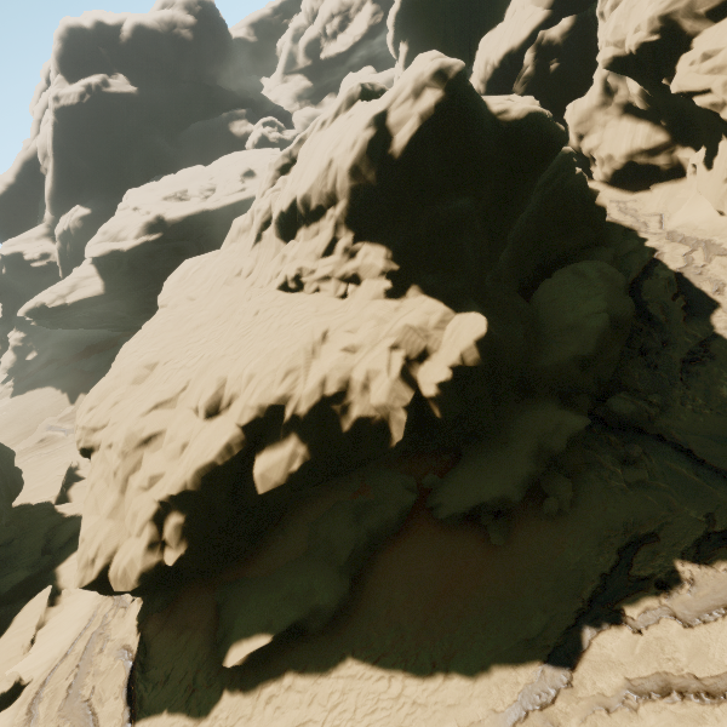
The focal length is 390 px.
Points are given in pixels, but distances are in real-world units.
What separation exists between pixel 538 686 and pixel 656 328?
41.2ft

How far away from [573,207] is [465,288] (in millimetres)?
11868

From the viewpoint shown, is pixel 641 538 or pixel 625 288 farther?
pixel 625 288

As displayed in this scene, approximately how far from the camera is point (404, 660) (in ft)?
32.3

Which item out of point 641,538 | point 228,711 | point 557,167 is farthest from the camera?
point 557,167

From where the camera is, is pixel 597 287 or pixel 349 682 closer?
pixel 349 682

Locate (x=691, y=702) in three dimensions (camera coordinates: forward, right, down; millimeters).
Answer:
(7454, 6325, 6531)

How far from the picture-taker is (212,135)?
69.5 metres

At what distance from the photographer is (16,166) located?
248ft

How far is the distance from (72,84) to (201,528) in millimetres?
87385

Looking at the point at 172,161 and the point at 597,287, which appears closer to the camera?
the point at 597,287

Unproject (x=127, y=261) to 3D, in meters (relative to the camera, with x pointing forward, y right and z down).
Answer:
(43.45, -26.26, -11.42)

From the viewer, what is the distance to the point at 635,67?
726 inches

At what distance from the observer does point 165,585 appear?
42.4 feet

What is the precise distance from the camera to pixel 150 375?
54.5 ft

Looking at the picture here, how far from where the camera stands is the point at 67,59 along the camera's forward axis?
68572 millimetres

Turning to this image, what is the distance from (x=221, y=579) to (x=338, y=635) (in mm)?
4651

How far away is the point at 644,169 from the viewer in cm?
2318

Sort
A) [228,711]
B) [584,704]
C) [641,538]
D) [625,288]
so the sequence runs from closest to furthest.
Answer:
[584,704] < [641,538] < [228,711] < [625,288]

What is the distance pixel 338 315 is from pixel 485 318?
4569 millimetres

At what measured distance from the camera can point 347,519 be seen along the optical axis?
12.1m

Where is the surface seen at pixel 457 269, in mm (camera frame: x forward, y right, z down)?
(11705, 2853, -2845)

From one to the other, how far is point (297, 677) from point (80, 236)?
72.0 m
